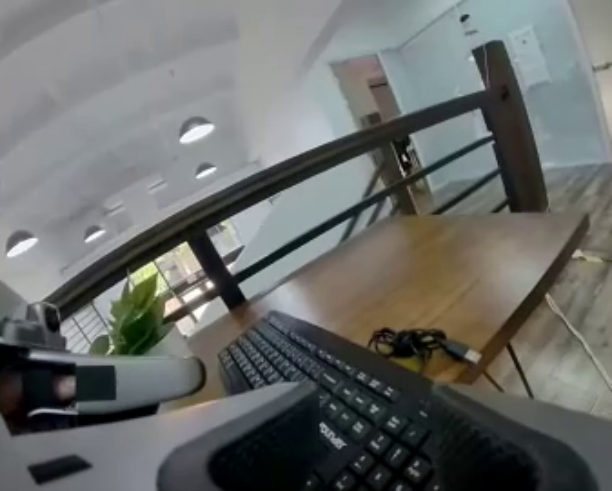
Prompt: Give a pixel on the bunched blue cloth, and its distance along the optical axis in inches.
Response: This photo doesn't show any bunched blue cloth.

Prompt: distance from the point at (344, 342) to the keyboard at (365, 466) in inches? A rough figure will do.
Response: 6 inches

Prompt: Camera distance of the point at (560, 260) in inches? A rough figure will do.
Response: 10 inches

